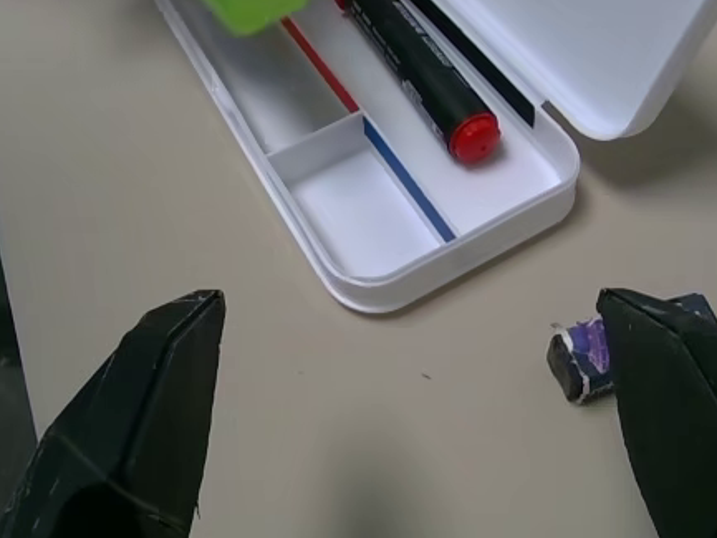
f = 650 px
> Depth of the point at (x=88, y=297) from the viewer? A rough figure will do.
Its depth is about 0.20 m.
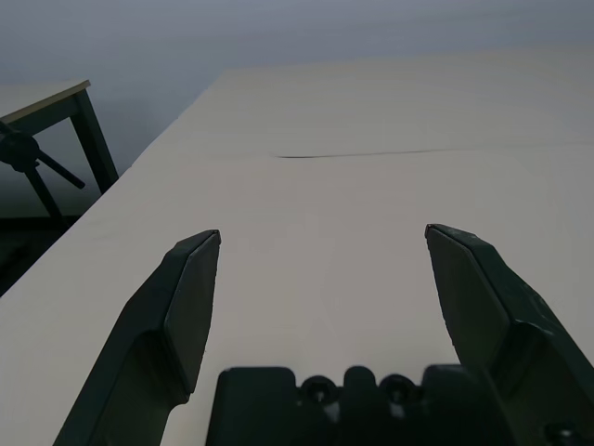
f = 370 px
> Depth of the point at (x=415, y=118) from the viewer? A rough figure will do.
Its depth is about 0.53 m.
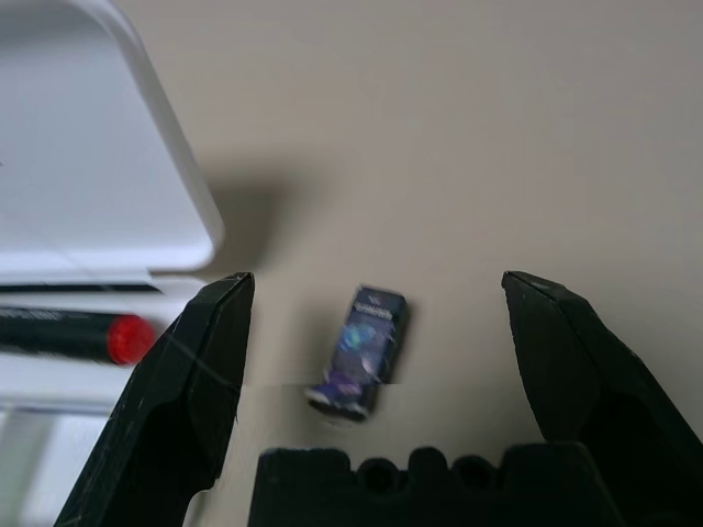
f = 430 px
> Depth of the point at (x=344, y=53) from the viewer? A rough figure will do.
Its depth is about 0.22 m.
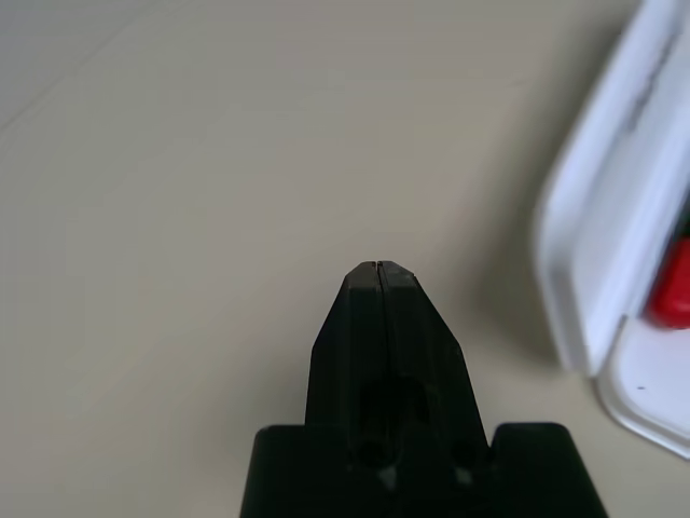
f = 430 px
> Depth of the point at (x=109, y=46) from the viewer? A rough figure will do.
Its depth is about 0.29 m.
